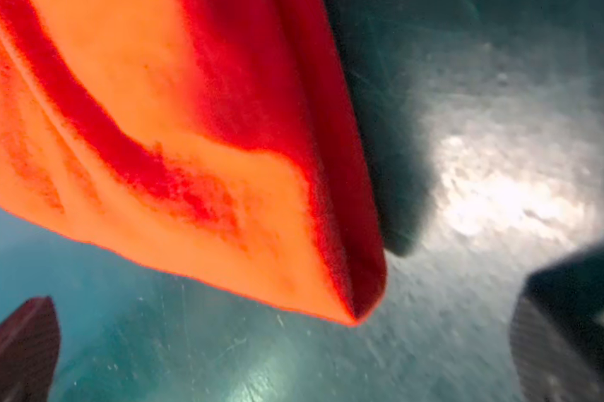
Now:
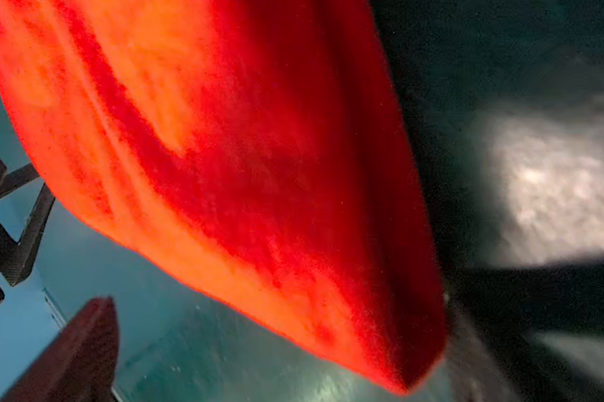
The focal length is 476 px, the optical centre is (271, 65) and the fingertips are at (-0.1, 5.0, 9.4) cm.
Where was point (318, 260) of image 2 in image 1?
[282, 221]
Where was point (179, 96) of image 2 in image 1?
[145, 92]
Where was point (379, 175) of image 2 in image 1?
[333, 144]
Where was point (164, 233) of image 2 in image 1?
[125, 220]
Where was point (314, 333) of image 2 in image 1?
[277, 285]
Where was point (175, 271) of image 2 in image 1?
[135, 256]
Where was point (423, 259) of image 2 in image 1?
[366, 212]
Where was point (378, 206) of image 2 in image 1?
[332, 171]
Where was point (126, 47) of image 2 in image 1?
[89, 48]
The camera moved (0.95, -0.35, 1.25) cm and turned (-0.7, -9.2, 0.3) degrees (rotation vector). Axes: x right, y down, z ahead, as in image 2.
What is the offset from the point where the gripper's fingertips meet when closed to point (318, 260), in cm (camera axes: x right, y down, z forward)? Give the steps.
Match in image 1: (282, 221)
Lens distortion: small
With the camera's turn undone = (282, 221) rotated by (0.7, 9.2, -0.3) degrees = (360, 217)
Shift in y = 217 - 260 = -43 px
Pixels from centre = 217 - 65 = 152 px
Depth = (focal length · move down - pixels from centre · move ahead) / shift = (476 · (-0.35) - 152 · 1.25) / (-43) = (-166.6 - 190) / (-43) = -356.6 / (-43) = 8.3 cm
Right of the camera ≈ 0.8 cm
Down from the camera ≈ 3.2 cm
From the fingertips = (right, down, depth) - fingertips = (0.8, 3.2, 8.3) - (-0.1, 5.0, 9.4) = (0.9, -1.8, -1.1) cm
Would the fingertips close on that exact spot? no
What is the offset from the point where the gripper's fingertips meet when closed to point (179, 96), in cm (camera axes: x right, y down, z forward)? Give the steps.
Match in image 1: (145, 92)
Lens distortion: small
With the camera's turn undone = (145, 92) rotated by (0.7, 9.2, -0.3) degrees = (224, 86)
Shift in x = 224 - 179 = 45 px
Pixels from centre = 224 - 271 = -47 px
Depth = (focal length · move right - pixels from centre · move ahead) / shift = (476 · 0.95 - (-47) · 1.25) / 45 = (452.2 - (-58.75)) / 45 = 510.95 / 45 = 11.4 cm
Right of the camera = (x - centre x) · depth / focal length = (179 - 271) · 11.4 / 476 = -2.2 cm
Down from the camera = (y - centre y) · depth / focal length = (96 - 65) · 11.4 / 476 = 0.7 cm
From the fingertips = (right, down, depth) - fingertips = (-2.2, 0.7, 11.4) - (-0.1, 5.0, 9.4) = (-2.1, -4.3, 2.0) cm
Would the fingertips close on that exact spot? no
